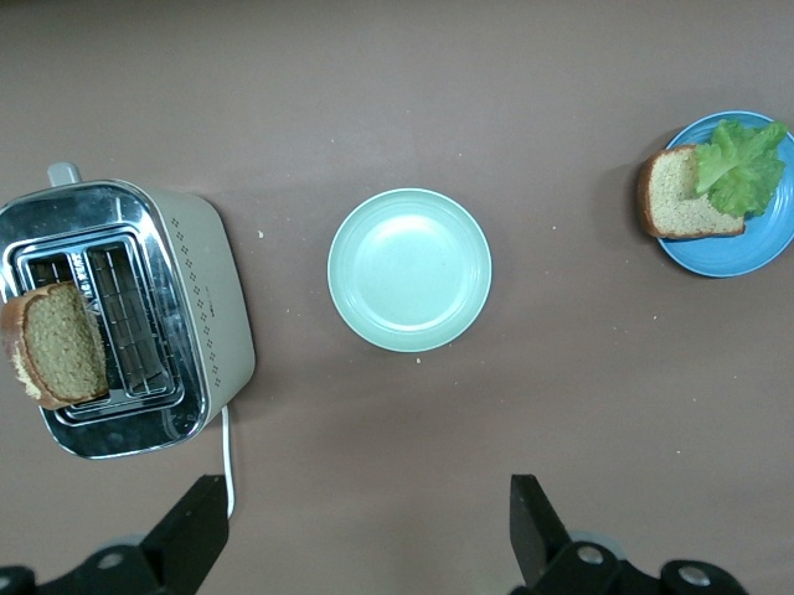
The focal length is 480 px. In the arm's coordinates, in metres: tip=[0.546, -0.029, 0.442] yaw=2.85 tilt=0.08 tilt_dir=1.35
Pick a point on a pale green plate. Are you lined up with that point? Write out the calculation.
Pale green plate: pixel (410, 268)
Where the gripper would land: (390, 294)
Error right in the image ≈ 0.024 m
Error up in the image ≈ 0.031 m
Image right, in the arm's axes = (cos(yaw), sin(yaw)) = (cos(2.85), sin(2.85)) = (-0.958, 0.287)
Image up, in the arm's axes = (-sin(yaw), cos(yaw)) = (-0.287, -0.958)
Move = error right × image right + error up × image up = 0.024 × (-0.958, 0.287) + 0.031 × (-0.287, -0.958) = (-0.032, -0.023) m
Target = tip + move = (0.546, -0.029) + (-0.032, -0.023) = (0.514, -0.052) m
Distance to move = √((-0.032)² + (-0.023)²) = 0.039 m
Lined up (within 0.02 m)? 0.039 ≥ 0.02, so no
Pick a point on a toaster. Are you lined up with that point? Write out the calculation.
Toaster: pixel (204, 298)
Where the gripper would land: (390, 294)
Error right in the image ≈ -0.180 m
Error up in the image ≈ 0.020 m
Image right, in the arm's axes = (cos(yaw), sin(yaw)) = (cos(2.85), sin(2.85)) = (-0.958, 0.287)
Image up, in the arm's axes = (-sin(yaw), cos(yaw)) = (-0.287, -0.958)
Move = error right × image right + error up × image up = -0.180 × (-0.958, 0.287) + 0.020 × (-0.287, -0.958) = (0.167, -0.071) m
Target = tip + move = (0.546, -0.029) + (0.167, -0.071) = (0.713, -0.100) m
Distance to move = √(0.167² + (-0.071)²) = 0.181 m
Lined up (within 0.02 m)? 0.181 ≥ 0.02, so no
